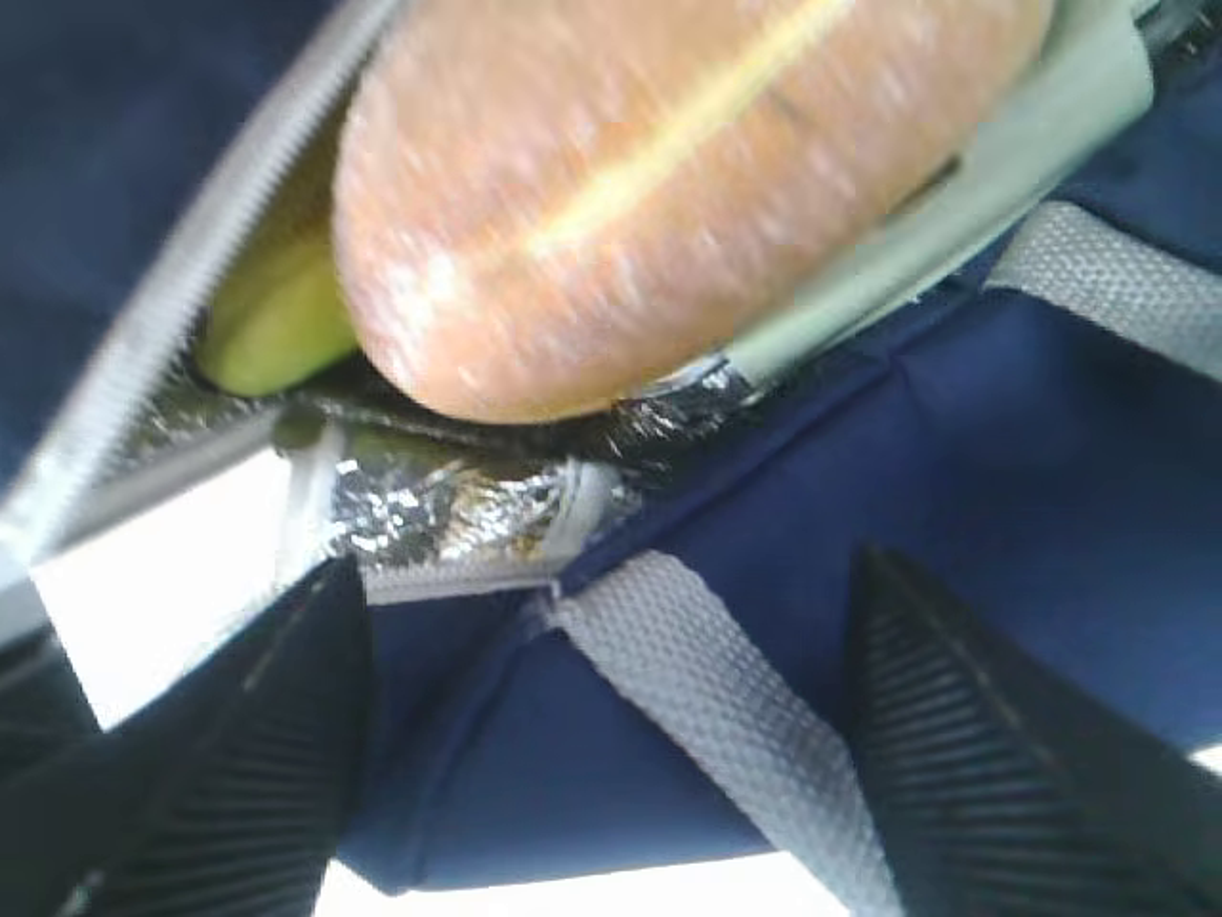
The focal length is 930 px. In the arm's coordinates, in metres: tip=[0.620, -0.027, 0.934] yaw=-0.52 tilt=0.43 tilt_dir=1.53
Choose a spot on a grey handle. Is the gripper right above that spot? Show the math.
Grey handle: at (705, 709)
Going straight down, the gripper lands at: (606, 620)
Offset right in the picture ≈ 0.013 m
Offset up in the picture ≈ -0.007 m
Picture right, in the arm's axes = (cos(yaw), sin(yaw)) = (cos(-0.52), sin(-0.52)) = (0.868, -0.497)
Picture up, in the arm's axes = (-sin(yaw), cos(yaw)) = (0.497, 0.868)
Move = offset right × picture right + offset up × picture up = 0.013 × (0.868, -0.497) + (-0.007) × (0.497, 0.868) = (0.008, -0.013) m
New position = tip + move = (0.620, -0.027) + (0.008, -0.013) = (0.628, -0.040) m
Distance to move = √(0.008² + (-0.013)²) = 0.015 m
Lined up (within 0.02 m)? 0.015 < 0.02, so yes
